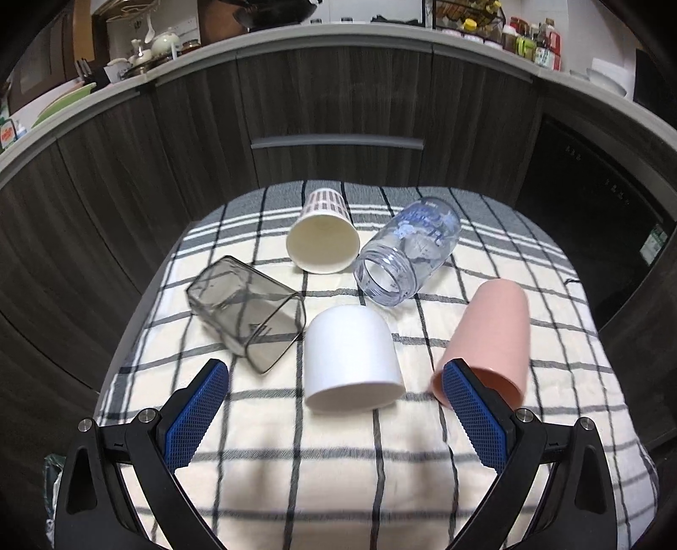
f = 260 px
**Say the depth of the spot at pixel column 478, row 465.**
In camera coordinates, the spot at pixel column 478, row 465 has a depth of 145 millimetres.

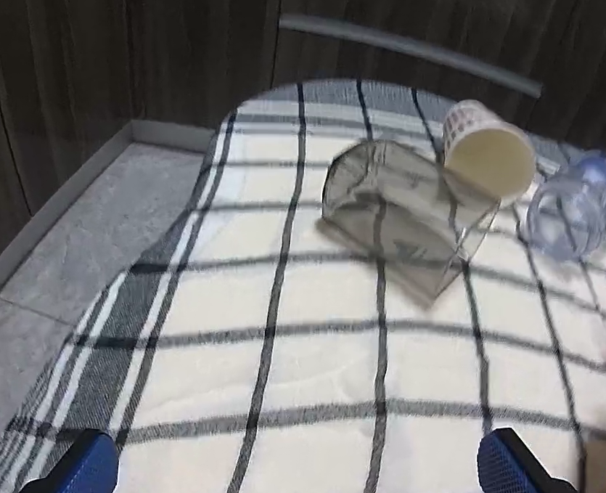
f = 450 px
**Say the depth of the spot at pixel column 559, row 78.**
In camera coordinates, the spot at pixel column 559, row 78 has a depth of 804 millimetres.

